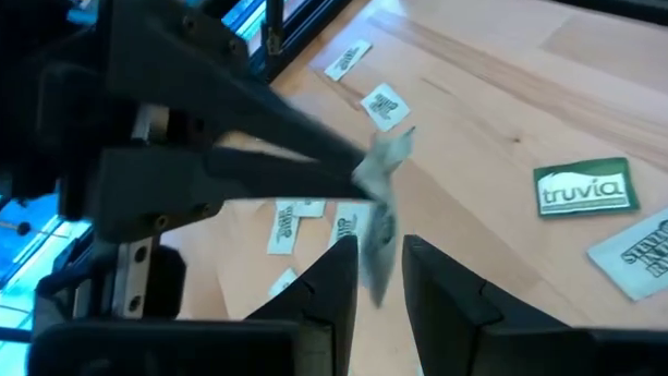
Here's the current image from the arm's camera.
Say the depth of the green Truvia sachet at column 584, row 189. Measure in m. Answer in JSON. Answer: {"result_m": 0.227}
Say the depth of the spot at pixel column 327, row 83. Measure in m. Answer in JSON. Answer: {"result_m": 0.454}
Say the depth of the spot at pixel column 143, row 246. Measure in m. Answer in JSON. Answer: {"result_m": 0.137}
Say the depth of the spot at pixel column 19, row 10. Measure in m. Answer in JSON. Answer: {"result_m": 0.098}
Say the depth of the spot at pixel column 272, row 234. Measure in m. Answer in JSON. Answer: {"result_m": 0.373}
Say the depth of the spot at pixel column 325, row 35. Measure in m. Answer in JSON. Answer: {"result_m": 0.516}
